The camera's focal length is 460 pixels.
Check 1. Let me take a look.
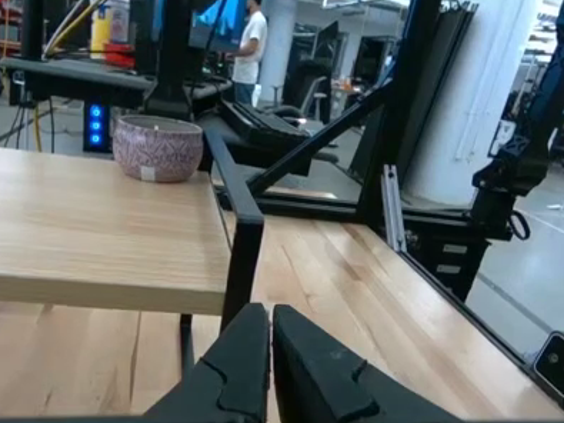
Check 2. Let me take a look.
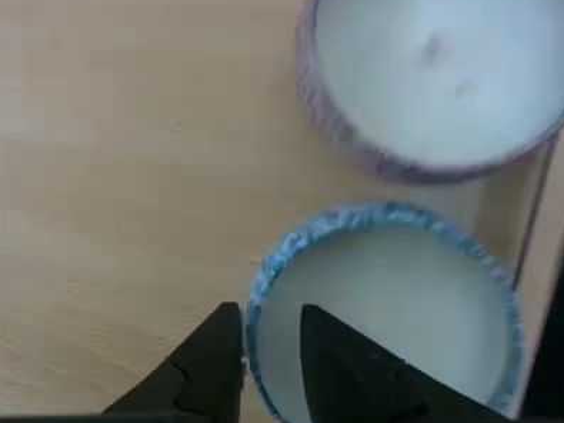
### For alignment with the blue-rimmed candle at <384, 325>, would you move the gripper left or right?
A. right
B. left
A. right

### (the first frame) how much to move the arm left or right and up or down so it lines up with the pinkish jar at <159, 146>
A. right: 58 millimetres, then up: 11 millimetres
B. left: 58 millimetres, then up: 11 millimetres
B. left: 58 millimetres, then up: 11 millimetres

